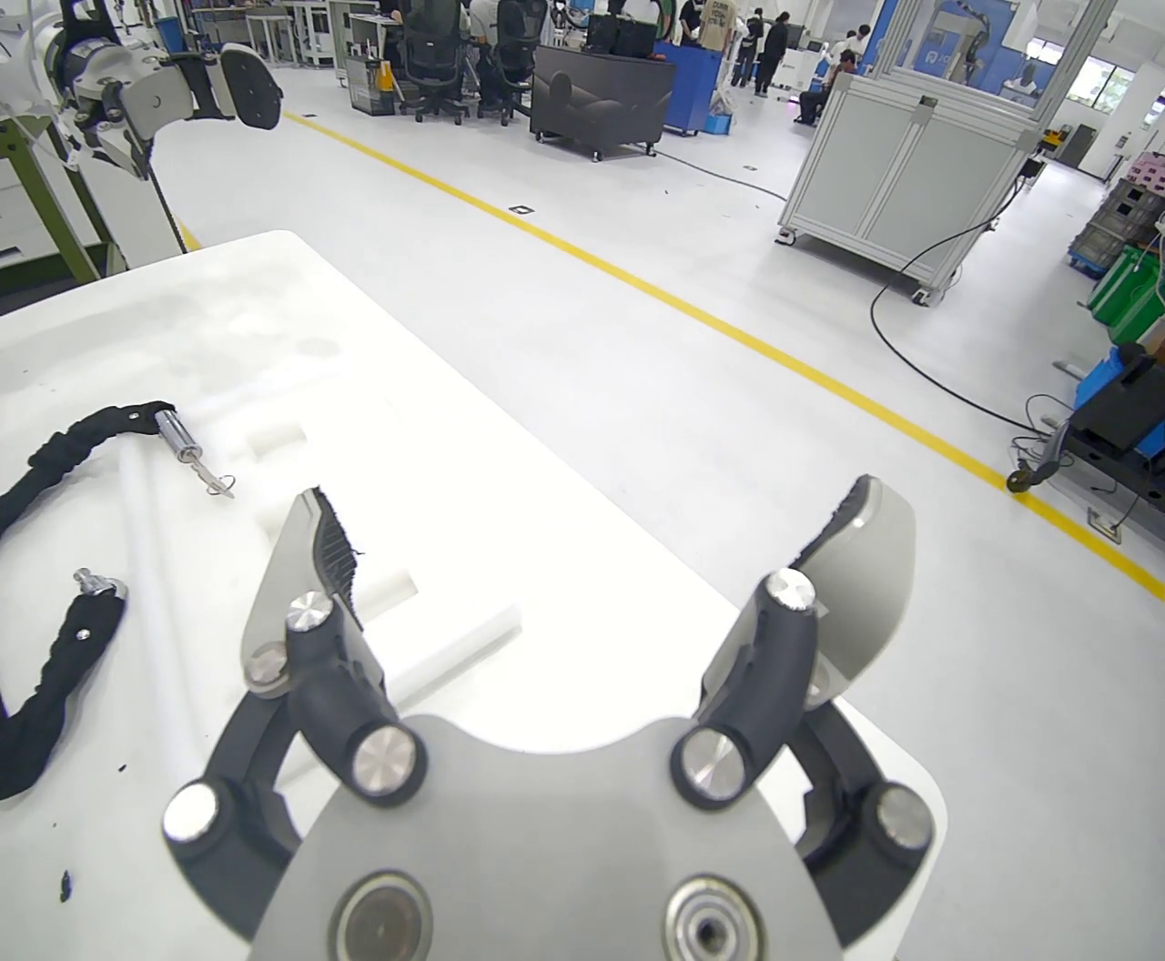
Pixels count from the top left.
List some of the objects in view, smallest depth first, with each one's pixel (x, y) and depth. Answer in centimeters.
1. black office chair: [432, 46], 325.2 cm
2. black office chair: [520, 23], 329.2 cm
3. blue cabinet: [697, 68], 376.6 cm

